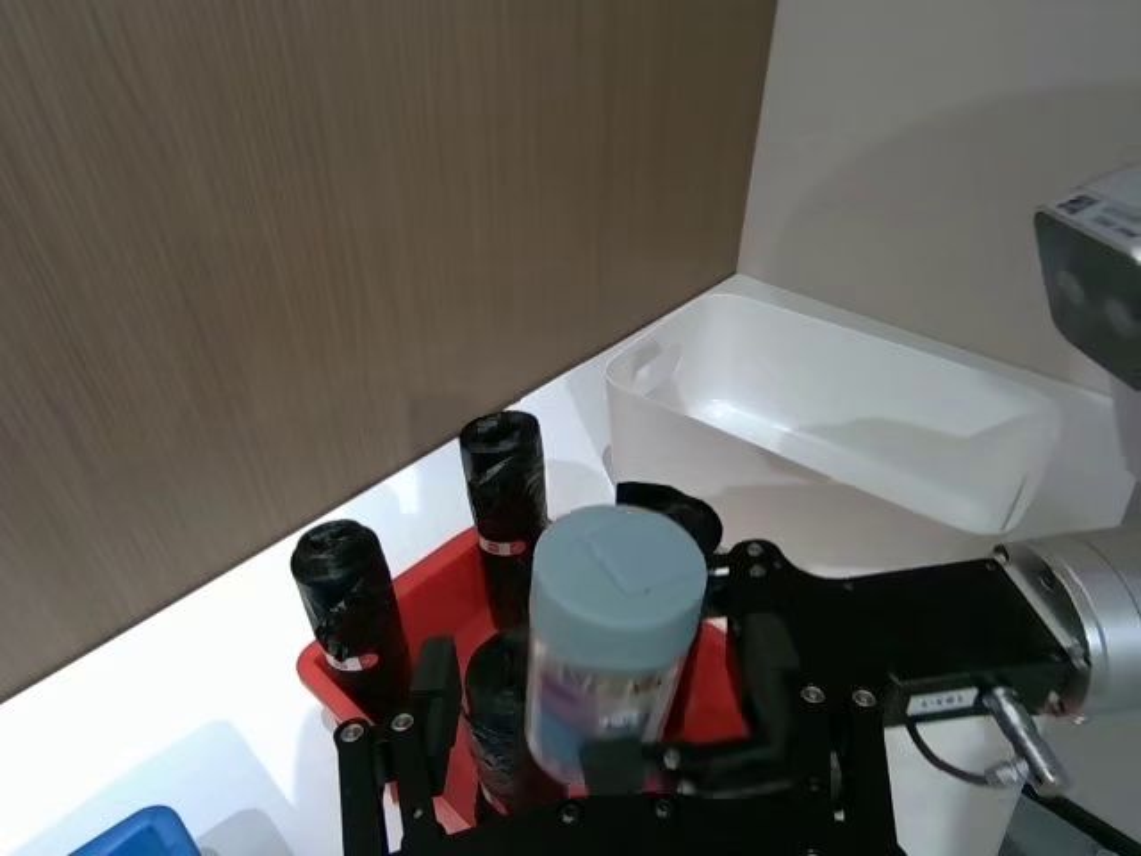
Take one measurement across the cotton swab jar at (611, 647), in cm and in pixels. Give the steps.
Actual size ~ 4.0 cm
Opposite edges: (530, 641), (686, 654)
Size in pixels = sqrt((686 - 530)**2 + (654 - 641)**2) = 157 px
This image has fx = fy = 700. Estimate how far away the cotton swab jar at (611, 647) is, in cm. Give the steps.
Depth = focal length * actual size / size in pixels = 700 * 4.0 / 157 = 17.8 cm
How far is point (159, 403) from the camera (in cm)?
44.3
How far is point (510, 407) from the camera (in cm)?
70.2
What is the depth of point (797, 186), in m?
0.86
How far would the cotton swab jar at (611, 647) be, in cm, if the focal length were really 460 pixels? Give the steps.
Depth = focal length * actual size / size in pixels = 460 * 4.0 / 157 = 11.7 cm
